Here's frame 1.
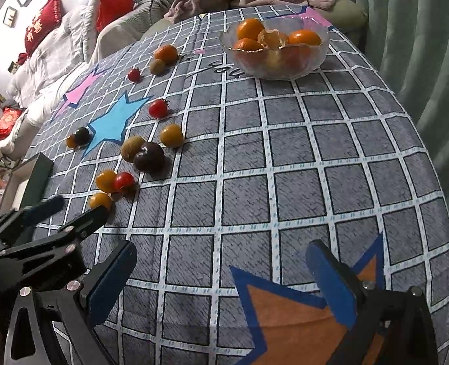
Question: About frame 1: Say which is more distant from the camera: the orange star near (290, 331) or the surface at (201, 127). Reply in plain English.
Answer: The farther one is the surface at (201, 127).

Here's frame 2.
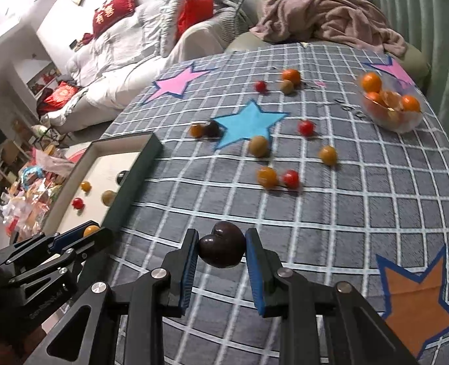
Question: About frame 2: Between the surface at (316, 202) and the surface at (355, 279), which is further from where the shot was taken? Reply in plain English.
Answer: The surface at (316, 202), I'd say.

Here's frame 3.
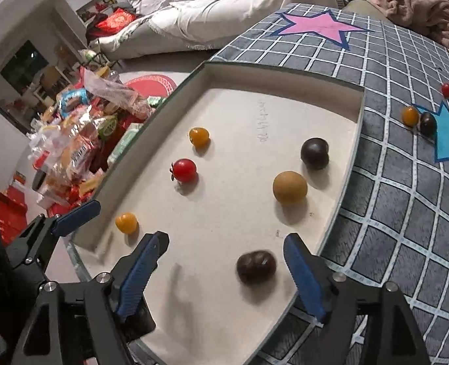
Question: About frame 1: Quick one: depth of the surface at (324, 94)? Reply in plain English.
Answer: That's 175 millimetres.

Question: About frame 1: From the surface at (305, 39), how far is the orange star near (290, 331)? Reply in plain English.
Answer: I'd say 249 millimetres.

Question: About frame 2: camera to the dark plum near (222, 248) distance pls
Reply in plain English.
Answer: The depth is 107 millimetres.

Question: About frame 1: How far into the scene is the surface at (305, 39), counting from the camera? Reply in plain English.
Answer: 156 millimetres from the camera.

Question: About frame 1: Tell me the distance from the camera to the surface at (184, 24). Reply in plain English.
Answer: Roughly 401 millimetres.

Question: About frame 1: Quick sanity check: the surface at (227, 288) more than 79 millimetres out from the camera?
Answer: yes

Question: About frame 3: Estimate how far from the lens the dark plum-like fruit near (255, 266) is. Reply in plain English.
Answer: 126 millimetres from the camera.

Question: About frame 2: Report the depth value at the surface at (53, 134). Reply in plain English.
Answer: It's 1884 millimetres away.

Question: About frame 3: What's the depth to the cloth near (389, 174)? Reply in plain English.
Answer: It's 138 millimetres away.

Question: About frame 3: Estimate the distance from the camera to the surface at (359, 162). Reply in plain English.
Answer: That's 154 millimetres.

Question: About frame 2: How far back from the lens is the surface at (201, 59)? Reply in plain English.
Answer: 587 millimetres, roughly.

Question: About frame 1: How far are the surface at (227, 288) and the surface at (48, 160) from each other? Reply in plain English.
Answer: 351 millimetres or so.

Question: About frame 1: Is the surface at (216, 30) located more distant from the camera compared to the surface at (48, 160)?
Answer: yes

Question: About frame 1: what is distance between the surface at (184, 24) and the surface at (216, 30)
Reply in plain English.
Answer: It comes to 161 millimetres.

